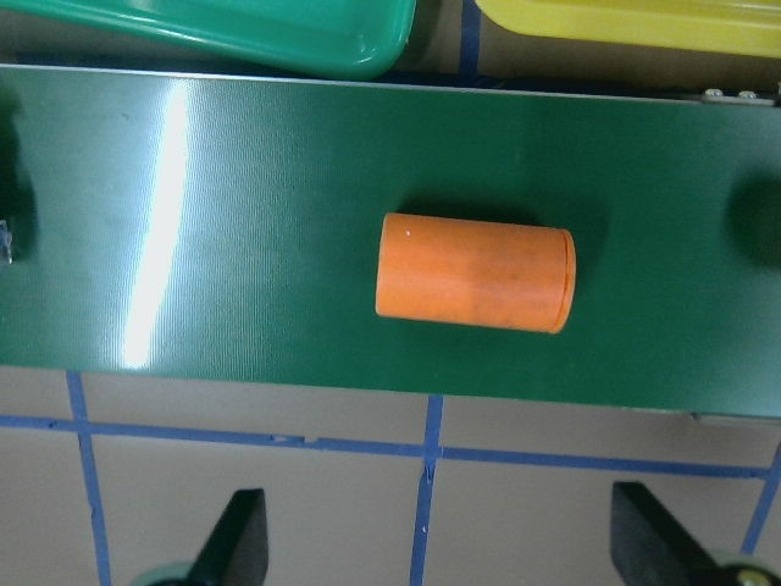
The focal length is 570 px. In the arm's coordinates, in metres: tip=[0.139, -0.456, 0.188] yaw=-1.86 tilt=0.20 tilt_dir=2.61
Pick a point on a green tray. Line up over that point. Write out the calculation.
Green tray: pixel (350, 39)
Spot straight below the gripper: (429, 330)
Error right in the image ≈ -0.039 m
Error up in the image ≈ 0.140 m
Image right, in the arm's axes = (cos(yaw), sin(yaw)) = (cos(-1.86), sin(-1.86)) = (-0.285, -0.958)
Image up, in the arm's axes = (-sin(yaw), cos(yaw)) = (0.958, -0.285)
Move = error right * image right + error up * image up = -0.039 * (-0.285, -0.958) + 0.140 * (0.958, -0.285) = (0.145, -0.003) m
Goal = tip + move = (0.139, -0.456) + (0.145, -0.003) = (0.284, -0.459) m
Length of the move = sqrt(0.145^2 + (-0.003)^2) = 0.145 m
Lined up to begin with (within 0.02 m)? 0.145 >= 0.02, so no
